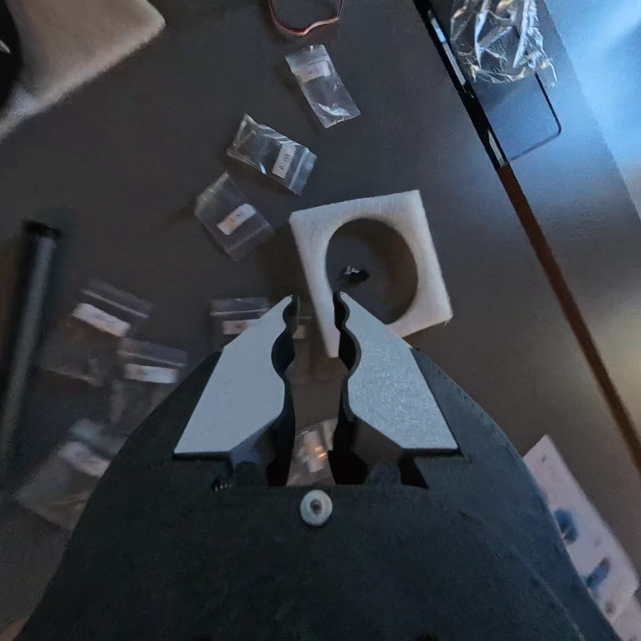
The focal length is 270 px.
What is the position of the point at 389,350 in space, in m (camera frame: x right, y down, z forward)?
(0.024, 0.010, 0.095)

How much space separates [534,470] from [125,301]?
15.42 inches

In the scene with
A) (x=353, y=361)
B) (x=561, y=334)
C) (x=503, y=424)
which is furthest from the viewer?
(x=561, y=334)

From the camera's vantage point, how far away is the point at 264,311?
20.8 centimetres

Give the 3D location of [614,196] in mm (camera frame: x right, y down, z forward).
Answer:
(355, -150, 324)

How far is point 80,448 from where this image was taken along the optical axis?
0.564 ft

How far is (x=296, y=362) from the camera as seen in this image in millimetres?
213

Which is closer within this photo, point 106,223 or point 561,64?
point 106,223

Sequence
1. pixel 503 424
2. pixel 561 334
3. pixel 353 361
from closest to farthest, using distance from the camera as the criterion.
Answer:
pixel 353 361 → pixel 503 424 → pixel 561 334

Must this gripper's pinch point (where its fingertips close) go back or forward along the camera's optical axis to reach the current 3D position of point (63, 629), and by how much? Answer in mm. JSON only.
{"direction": "back", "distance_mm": 115}

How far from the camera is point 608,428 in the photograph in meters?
0.30

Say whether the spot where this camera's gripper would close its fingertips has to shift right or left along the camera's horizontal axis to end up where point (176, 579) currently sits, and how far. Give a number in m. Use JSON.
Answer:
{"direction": "left", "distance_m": 0.021}

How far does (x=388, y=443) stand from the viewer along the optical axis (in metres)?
0.07

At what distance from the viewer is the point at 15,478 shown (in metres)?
0.16

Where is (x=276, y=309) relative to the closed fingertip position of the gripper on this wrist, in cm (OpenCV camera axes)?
(-1.8, 0.8, -3.3)

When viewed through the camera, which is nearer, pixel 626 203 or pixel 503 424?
pixel 503 424

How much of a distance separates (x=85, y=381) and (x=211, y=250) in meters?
0.12

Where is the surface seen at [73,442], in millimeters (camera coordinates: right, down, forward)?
(-158, 78, 171)

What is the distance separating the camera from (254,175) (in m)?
0.21

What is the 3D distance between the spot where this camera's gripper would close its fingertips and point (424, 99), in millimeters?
248

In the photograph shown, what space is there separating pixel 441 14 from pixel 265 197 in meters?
0.27

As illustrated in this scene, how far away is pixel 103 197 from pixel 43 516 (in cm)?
20.7

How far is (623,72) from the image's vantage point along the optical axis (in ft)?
3.19

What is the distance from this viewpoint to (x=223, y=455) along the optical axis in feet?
0.21

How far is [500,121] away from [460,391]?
13.45 inches

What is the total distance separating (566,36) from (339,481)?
1.52m

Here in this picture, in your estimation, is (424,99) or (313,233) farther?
(424,99)
